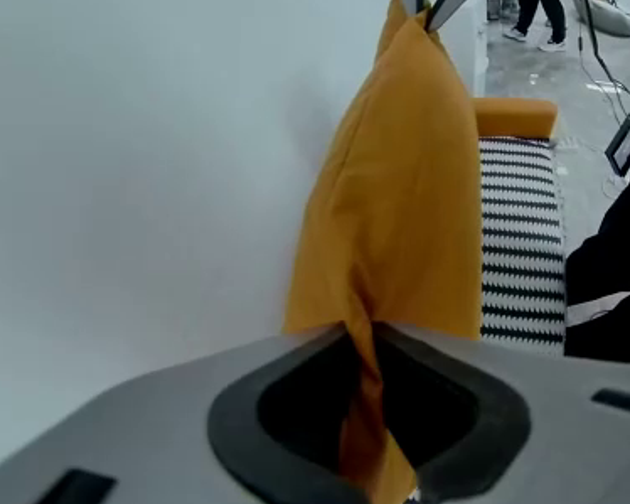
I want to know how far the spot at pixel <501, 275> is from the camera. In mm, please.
657 mm

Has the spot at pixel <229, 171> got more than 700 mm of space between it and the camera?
No

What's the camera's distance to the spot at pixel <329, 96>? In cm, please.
51.8 cm

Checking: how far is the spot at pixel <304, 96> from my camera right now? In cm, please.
45.0 cm

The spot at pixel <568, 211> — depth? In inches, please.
35.6 in

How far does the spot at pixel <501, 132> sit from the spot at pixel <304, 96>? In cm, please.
87.2 cm

